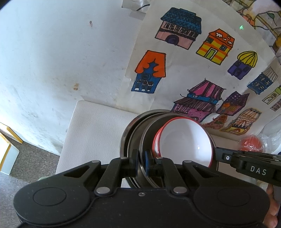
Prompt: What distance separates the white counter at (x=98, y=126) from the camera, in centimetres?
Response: 21.8 cm

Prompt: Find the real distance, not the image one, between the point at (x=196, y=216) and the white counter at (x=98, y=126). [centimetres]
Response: 20.5 cm

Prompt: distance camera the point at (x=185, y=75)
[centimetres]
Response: 17.2 cm

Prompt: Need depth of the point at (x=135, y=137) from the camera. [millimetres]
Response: 183 mm

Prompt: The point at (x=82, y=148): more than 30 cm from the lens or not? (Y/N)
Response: N

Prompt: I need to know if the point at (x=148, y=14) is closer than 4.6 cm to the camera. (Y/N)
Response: N

